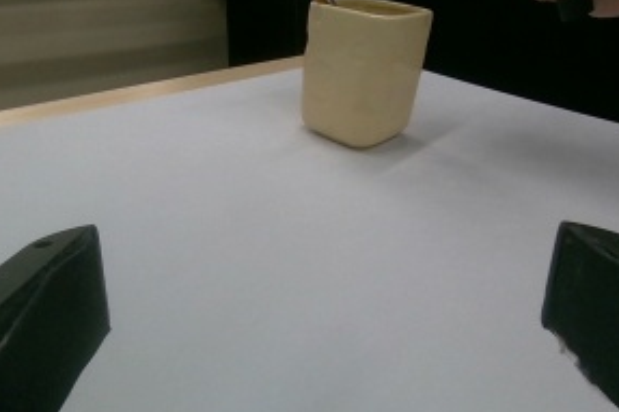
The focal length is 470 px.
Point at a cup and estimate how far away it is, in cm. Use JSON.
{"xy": [367, 33], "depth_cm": 34.7}
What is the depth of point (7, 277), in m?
0.073
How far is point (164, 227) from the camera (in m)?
0.284
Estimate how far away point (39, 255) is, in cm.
7.9
